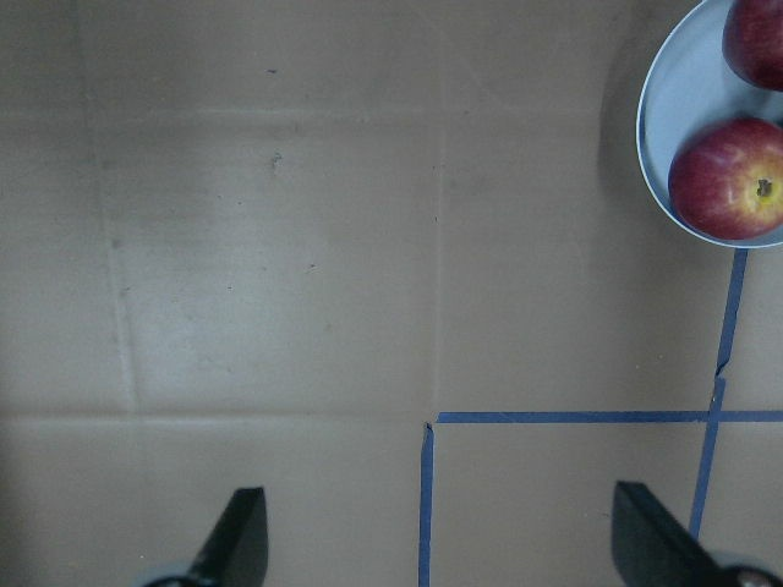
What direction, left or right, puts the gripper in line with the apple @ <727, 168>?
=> right
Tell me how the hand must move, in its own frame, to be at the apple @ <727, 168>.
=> right: 19.3 cm, up: 11.8 cm, forward: 19.9 cm
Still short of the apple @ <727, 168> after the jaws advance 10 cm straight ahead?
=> yes
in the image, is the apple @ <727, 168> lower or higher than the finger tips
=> higher
